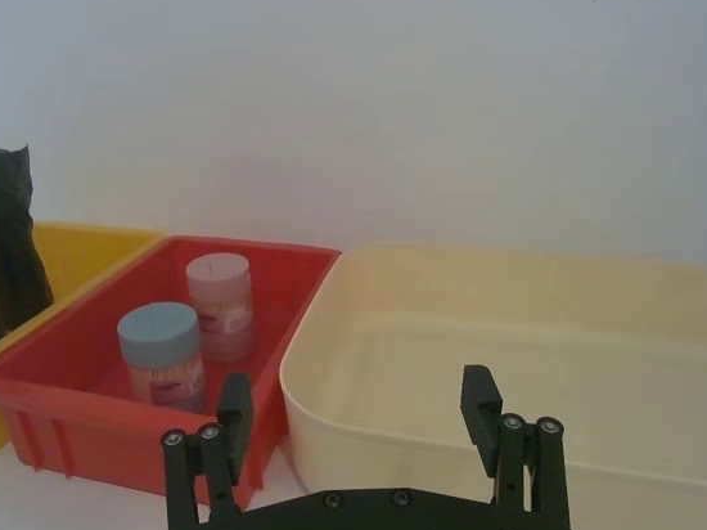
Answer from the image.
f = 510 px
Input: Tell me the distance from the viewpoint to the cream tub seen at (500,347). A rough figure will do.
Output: Roughly 42 centimeters.
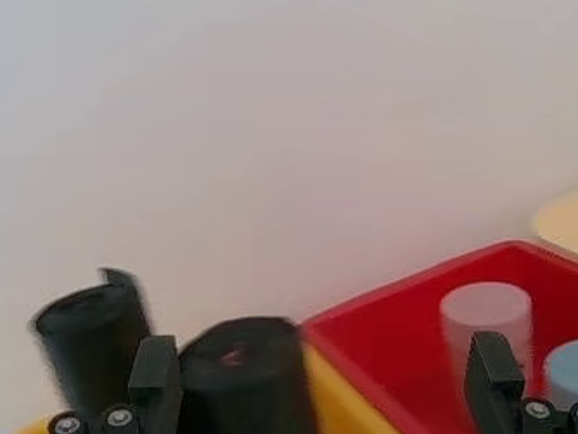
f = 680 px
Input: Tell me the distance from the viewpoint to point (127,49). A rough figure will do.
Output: Roughly 43 centimeters.
